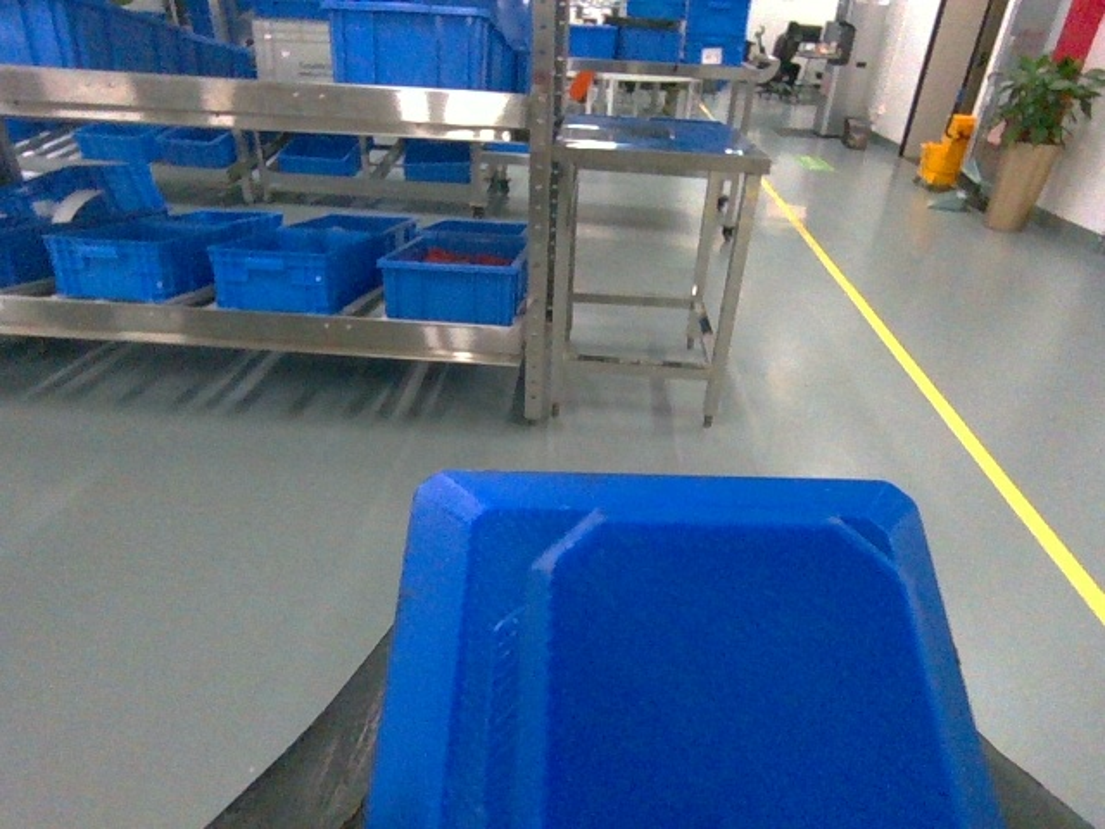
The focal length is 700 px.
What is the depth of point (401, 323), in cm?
179.3
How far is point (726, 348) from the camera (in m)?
2.008
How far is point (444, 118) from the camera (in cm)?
151.5
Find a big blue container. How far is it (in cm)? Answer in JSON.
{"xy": [401, 44], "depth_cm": 146.6}
